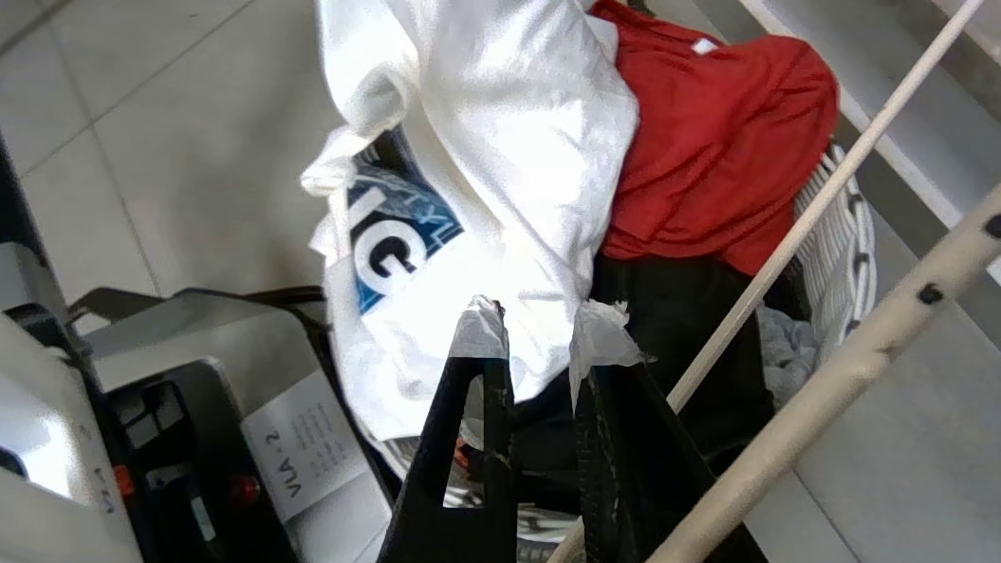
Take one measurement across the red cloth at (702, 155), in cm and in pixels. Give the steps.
Actual size ≈ 13.6 cm
Edges: (690, 255), (716, 40)
Size in the image = √((716 − 690)² + (255 − 40)²) = 217 px
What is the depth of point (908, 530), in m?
0.620
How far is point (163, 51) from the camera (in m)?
1.010
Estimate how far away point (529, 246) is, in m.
0.366
